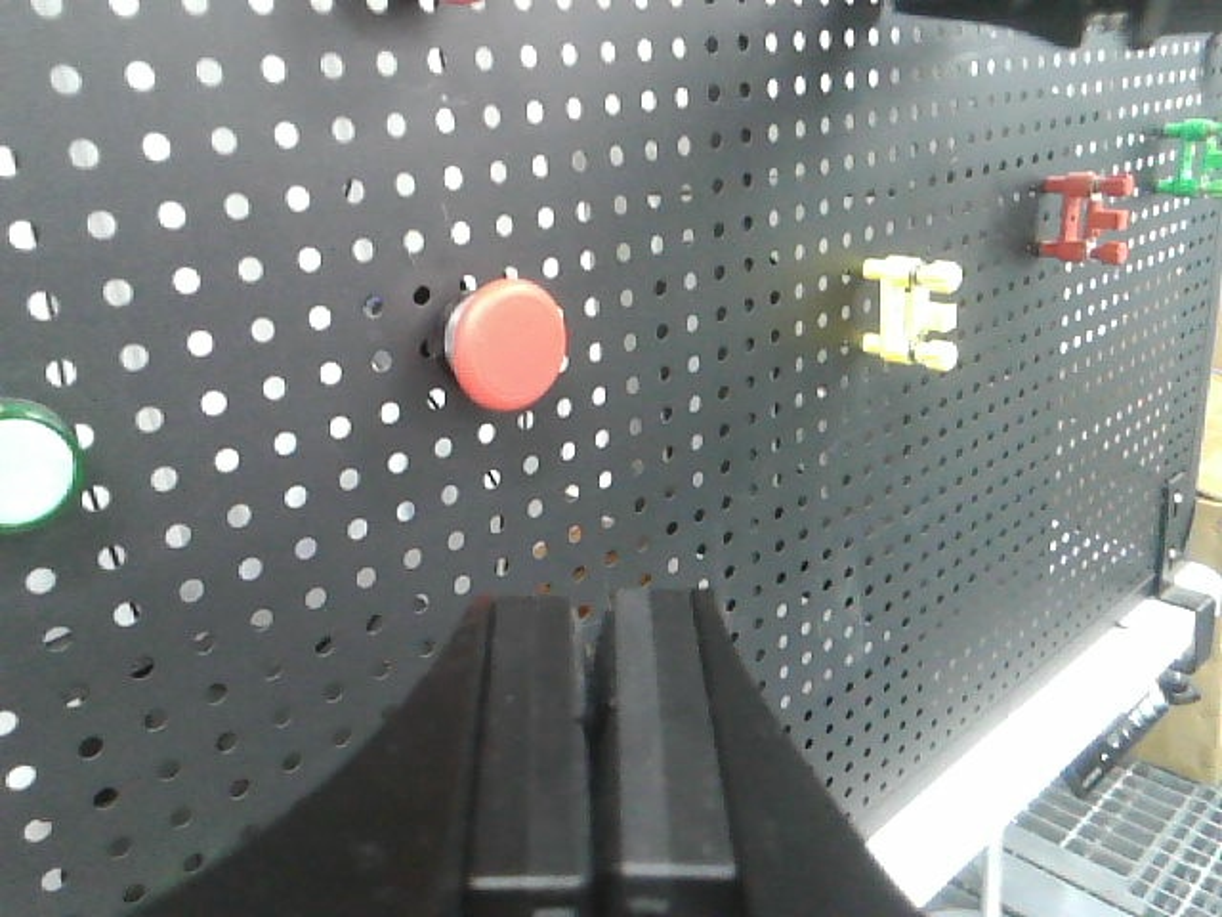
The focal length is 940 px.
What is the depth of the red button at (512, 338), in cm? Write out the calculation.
True span ≈ 3.7 cm
Opposite edges: (463, 388), (552, 299)
Span in the image = √((552 − 463)² + (388 − 299)²) = 126 px
Distance from the camera = focal length × true span ÷ span in the image = 940 × 3.7 ÷ 126 = 27.6 cm
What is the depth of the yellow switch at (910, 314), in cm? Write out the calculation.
True span ≈ 4.2 cm
Opposite edges: (908, 364), (913, 259)
Span in the image = √((913 − 908)² + (364 − 259)²) = 105 px
Distance from the camera = focal length × true span ÷ span in the image = 940 × 4.2 ÷ 105 = 37.6 cm
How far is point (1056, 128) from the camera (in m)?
0.494
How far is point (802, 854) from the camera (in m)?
0.070
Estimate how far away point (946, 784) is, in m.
0.554
